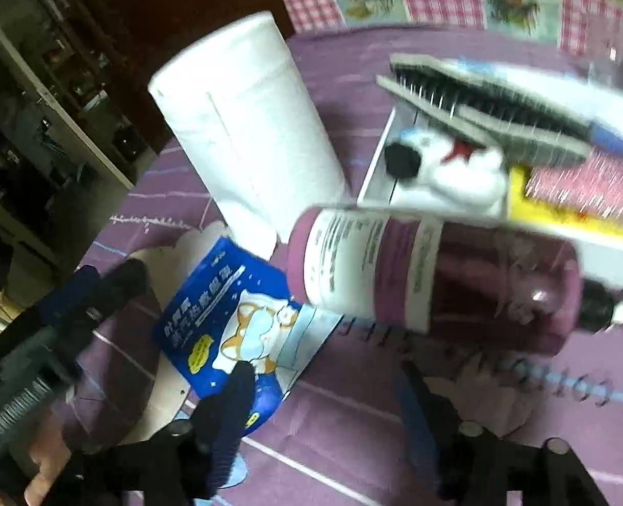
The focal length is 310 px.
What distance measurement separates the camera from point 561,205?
0.125 m

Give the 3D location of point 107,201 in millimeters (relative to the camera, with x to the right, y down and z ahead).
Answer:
(-1527, -431, 1977)

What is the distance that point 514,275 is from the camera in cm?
10.0

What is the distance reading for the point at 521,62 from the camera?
0.914 ft

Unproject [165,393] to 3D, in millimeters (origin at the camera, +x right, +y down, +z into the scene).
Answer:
(-105, 96, 189)

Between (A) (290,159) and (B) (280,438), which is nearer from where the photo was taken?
(B) (280,438)

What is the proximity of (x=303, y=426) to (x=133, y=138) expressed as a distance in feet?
8.504

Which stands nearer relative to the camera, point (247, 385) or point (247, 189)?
point (247, 385)

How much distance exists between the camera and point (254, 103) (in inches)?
5.49

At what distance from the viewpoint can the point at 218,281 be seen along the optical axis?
222 mm

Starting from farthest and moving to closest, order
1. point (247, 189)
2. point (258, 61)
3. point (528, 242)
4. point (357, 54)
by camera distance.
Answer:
point (357, 54) → point (247, 189) → point (258, 61) → point (528, 242)

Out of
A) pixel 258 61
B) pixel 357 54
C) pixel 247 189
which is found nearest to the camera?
pixel 258 61

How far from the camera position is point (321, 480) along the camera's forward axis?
12.6 cm

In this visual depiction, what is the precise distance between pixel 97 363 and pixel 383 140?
1.011ft

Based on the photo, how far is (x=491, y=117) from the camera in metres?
0.133

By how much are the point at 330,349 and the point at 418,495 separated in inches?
3.63

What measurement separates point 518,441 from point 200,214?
304mm

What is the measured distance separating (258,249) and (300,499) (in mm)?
167

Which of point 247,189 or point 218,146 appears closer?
point 218,146

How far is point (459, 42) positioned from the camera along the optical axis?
0.346 metres

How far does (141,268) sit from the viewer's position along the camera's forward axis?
140 millimetres

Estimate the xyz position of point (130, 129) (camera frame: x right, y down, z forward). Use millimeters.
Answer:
(-1424, -1018, 2055)

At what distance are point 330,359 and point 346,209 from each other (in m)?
0.080
